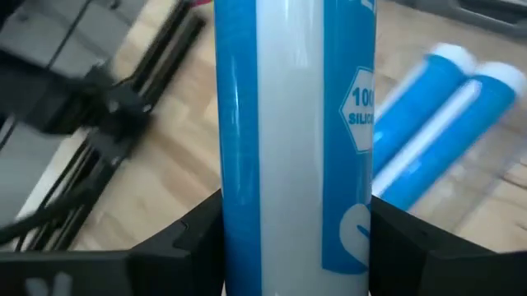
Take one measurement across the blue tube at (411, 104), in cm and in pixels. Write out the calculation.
Real span: about 4.9 cm
Edge pixels: (394, 89), (427, 119)
Span in pixels = sqrt((427 - 394)^2 + (119 - 89)^2) = 45 px
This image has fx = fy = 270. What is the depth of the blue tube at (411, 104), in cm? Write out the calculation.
Distance from the camera = focal length * real span / span in pixels = 270 * 4.9 / 45 = 29.4 cm
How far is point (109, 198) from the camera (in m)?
0.48
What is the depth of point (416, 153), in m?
0.26
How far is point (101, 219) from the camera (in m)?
0.47
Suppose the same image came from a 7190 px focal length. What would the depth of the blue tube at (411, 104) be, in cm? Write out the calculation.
Distance from the camera = focal length * real span / span in pixels = 7190 * 4.9 / 45 = 782.9 cm
